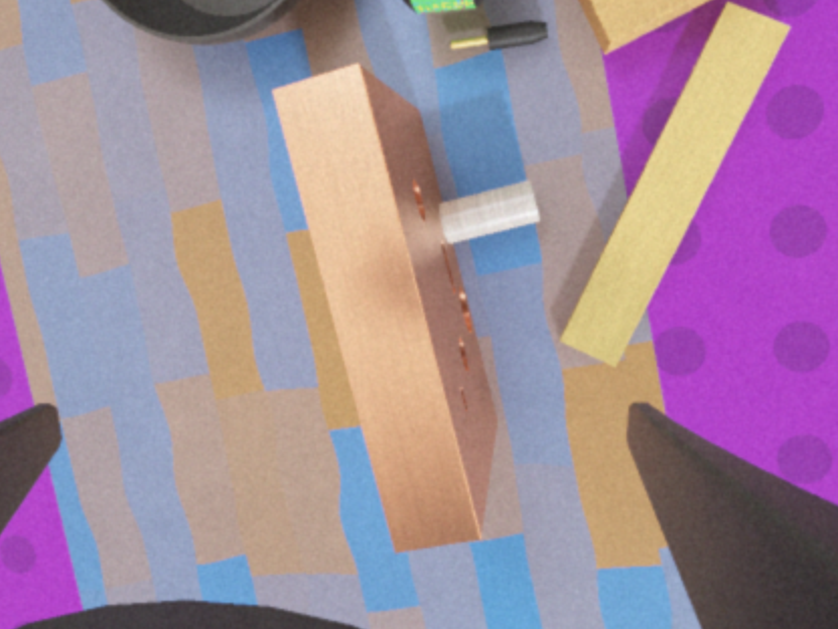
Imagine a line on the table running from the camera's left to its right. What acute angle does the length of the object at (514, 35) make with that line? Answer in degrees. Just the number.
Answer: 6
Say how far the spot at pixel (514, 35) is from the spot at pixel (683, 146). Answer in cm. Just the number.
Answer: 9.3
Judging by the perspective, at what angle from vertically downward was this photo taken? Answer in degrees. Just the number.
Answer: 13
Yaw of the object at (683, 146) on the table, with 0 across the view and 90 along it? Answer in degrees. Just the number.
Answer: 66
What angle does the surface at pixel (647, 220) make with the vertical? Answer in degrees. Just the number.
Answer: 90
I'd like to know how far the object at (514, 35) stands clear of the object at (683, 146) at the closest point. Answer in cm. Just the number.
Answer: 6.6
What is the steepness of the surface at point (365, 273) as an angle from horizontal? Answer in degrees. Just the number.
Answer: 0
